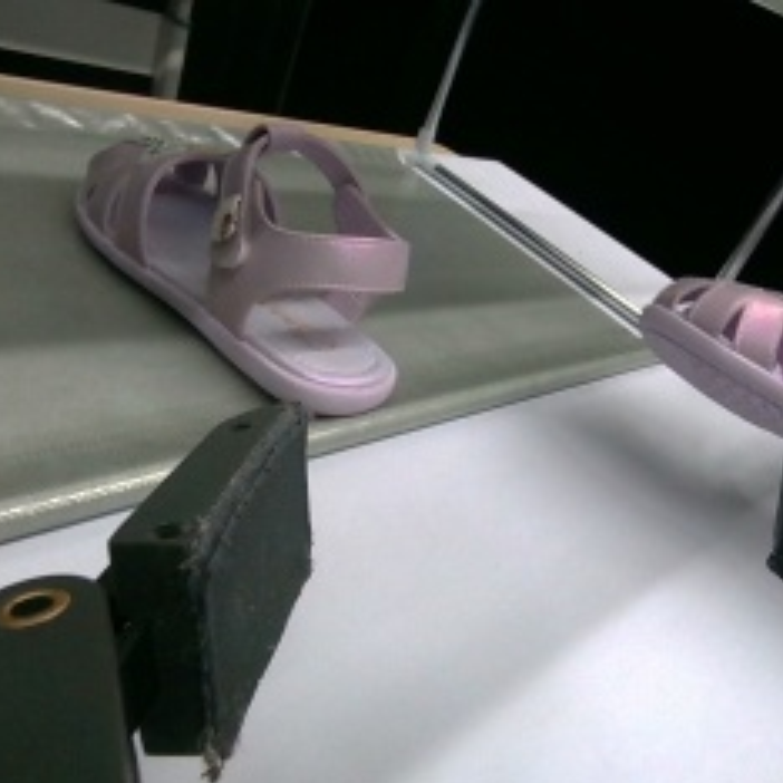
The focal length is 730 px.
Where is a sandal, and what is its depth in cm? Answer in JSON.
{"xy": [272, 286], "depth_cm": 23.1}
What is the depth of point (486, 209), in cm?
52.2
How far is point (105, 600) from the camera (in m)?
0.065
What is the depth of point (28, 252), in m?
0.268
